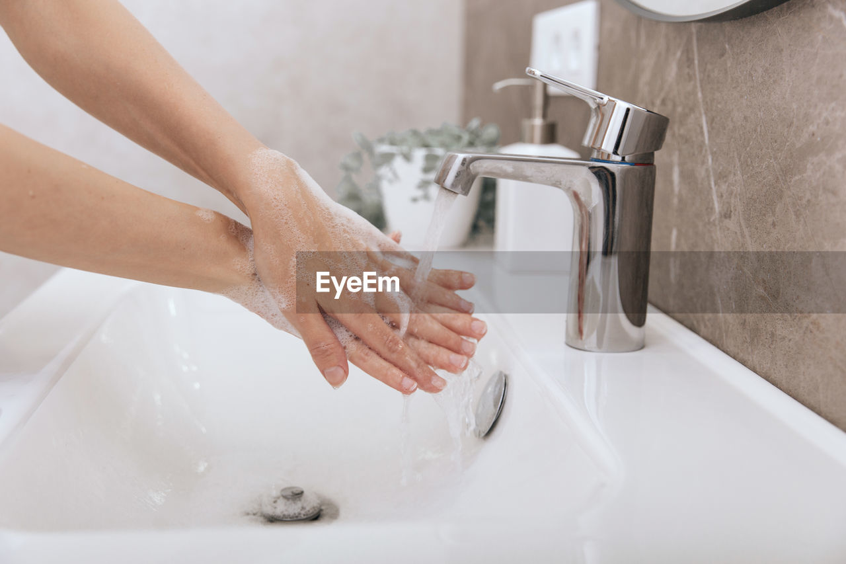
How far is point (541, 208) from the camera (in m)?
0.791
